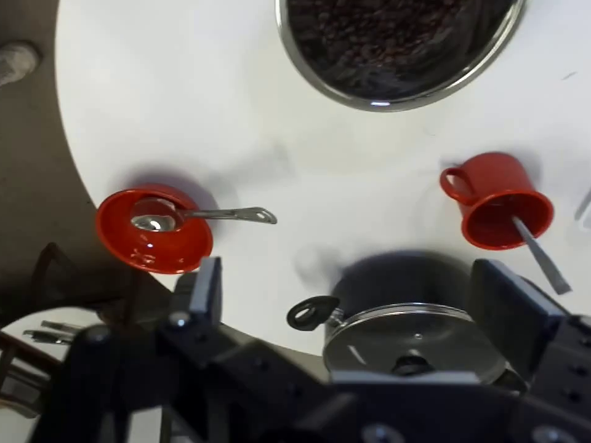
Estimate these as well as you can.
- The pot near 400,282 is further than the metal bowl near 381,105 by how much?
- 6.0 inches.
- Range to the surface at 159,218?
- 24.0 inches.
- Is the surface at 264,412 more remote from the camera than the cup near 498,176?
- No.
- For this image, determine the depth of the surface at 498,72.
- 19.3 inches.
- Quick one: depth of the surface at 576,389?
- 3.7 inches.
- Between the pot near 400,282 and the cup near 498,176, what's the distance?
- 7.2 inches.
